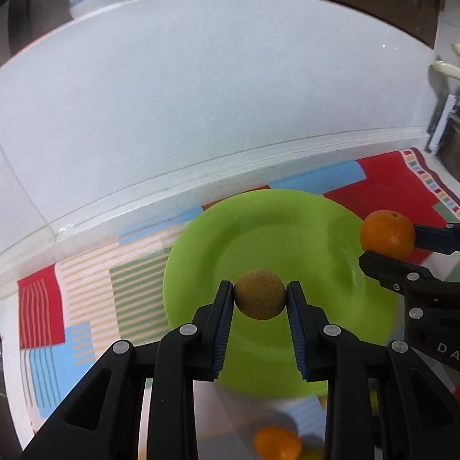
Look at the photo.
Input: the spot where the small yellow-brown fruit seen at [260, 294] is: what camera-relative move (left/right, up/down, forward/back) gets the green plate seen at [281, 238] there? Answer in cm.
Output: left by 2.2 / down by 2.2 / back by 13.4
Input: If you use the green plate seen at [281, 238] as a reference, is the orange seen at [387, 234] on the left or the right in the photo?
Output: right
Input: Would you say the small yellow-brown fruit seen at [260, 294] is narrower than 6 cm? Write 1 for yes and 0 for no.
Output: 1
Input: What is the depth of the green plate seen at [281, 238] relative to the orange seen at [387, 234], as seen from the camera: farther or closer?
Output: farther
